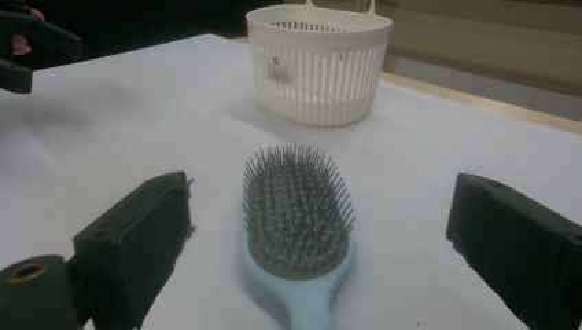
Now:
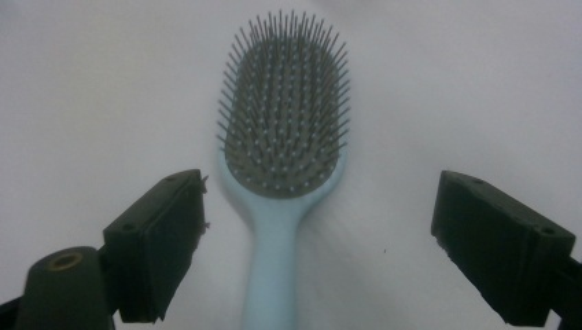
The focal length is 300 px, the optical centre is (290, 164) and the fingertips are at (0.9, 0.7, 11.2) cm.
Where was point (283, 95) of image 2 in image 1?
[295, 198]
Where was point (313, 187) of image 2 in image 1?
[335, 265]
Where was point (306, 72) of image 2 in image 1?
[310, 181]
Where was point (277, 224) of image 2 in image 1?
[310, 302]
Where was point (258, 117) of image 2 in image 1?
[276, 216]
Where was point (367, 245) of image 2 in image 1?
[400, 321]
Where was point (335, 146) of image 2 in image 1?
[343, 229]
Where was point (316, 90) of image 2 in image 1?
[322, 192]
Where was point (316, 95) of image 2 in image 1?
[323, 195]
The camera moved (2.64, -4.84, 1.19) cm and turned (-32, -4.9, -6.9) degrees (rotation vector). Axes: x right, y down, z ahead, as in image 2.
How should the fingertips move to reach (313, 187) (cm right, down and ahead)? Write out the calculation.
Match in image 1: (335, 265)
Lens distortion: small
Without the rotation = (335, 265) rotated by (32, 4.9, 6.9) degrees = (358, 99)
Parallax in y = 99 − 187 = -88 px
Pixels from centre = 99 − 164 = -65 px
Depth = (focal length × move down − pixels from centre × move ahead) / parallax = (300 × (-4.84) − (-65) × 1.19) / (-88) = (-1452 − (-77.35)) / (-88) = -1374.65 / (-88) = 15.6 cm
Right of the camera = (x − centre x) × depth / focal length = (313 − 290) × 15.6 / 300 = 1.2 cm
Down from the camera = (y − centre y) × depth / focal length = (187 − 164) × 15.6 / 300 = 1.2 cm
From the fingertips = (right, down, depth) − fingertips = (1.2, 1.2, 15.6) − (0.9, 0.7, 11.2) = (0.3, 0.5, 4.4) cm
Would the fingertips close on that exact spot? no
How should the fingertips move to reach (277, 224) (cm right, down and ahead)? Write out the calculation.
Match in image 1: (310, 302)
Lens distortion: small
Without the rotation = (310, 302) rotated by (32, 4.9, 6.9) degrees = (328, 129)
Parallax in y = 129 − 224 = -95 px
Pixels from centre = 129 − 164 = -35 px
Depth = (focal length × move down − pixels from centre × move ahead) / parallax = (300 × (-4.84) − (-35) × 1.19) / (-95) = (-1452 − (-41.65)) / (-95) = -1410.35 / (-95) = 14.8 cm
Right of the camera = (x − centre x) × depth / focal length = (277 − 290) × 14.8 / 300 = -0.6 cm
Down from the camera = (y − centre y) × depth / focal length = (224 − 164) × 14.8 / 300 = 3.0 cm
From the fingertips = (right, down, depth) − fingertips = (-0.6, 3.0, 14.8) − (0.9, 0.7, 11.2) = (-1.5, 2.3, 3.6) cm
Would the fingertips close on that exact spot? no
